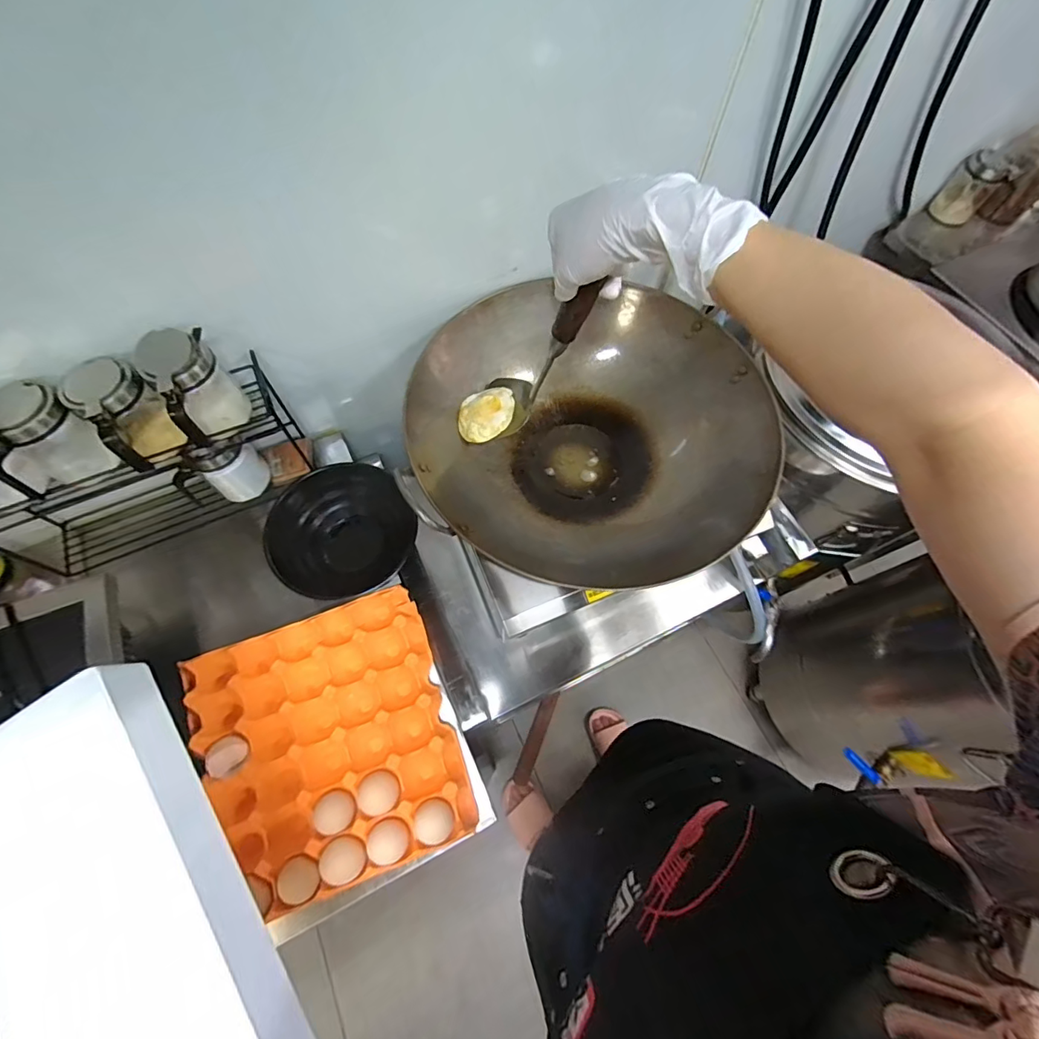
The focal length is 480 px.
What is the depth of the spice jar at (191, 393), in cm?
54.1
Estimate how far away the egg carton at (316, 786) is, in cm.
56.9
